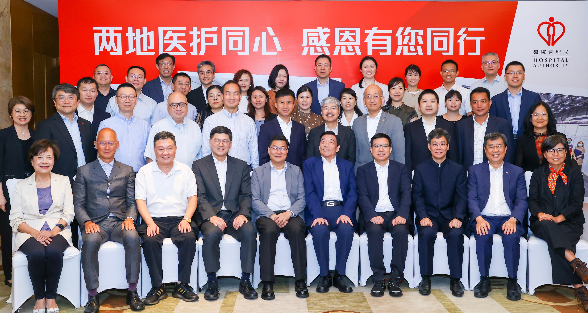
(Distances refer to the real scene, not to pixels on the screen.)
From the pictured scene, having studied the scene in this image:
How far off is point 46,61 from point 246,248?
4927 mm

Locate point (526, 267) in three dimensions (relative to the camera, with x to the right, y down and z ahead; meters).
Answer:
(1.86, 0.89, 3.64)

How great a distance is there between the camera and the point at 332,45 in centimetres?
590

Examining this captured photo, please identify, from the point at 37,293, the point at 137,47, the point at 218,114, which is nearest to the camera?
the point at 37,293

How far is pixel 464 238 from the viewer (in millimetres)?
3739

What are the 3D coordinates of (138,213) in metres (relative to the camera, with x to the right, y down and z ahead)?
(-1.31, 0.48, 3.83)

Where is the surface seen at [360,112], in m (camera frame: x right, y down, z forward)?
(0.74, -0.49, 5.05)

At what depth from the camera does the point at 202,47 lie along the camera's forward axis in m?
5.85

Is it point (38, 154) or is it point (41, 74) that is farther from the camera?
point (41, 74)

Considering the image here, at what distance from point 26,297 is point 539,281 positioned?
386cm

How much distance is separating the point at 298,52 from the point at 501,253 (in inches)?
137

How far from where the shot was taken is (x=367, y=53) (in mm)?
5927

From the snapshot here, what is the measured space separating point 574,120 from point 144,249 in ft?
17.6

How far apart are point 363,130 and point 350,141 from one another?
8.2 inches

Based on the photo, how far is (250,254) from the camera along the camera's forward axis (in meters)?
3.61

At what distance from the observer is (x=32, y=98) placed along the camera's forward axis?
624 cm

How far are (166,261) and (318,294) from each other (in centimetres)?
122

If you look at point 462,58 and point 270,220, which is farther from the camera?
point 462,58

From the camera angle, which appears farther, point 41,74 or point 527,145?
point 41,74

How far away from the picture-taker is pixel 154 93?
5.54 m

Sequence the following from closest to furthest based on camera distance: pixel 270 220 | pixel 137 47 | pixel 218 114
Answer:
pixel 270 220
pixel 218 114
pixel 137 47

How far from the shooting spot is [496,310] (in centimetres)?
326

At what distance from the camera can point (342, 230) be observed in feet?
12.2
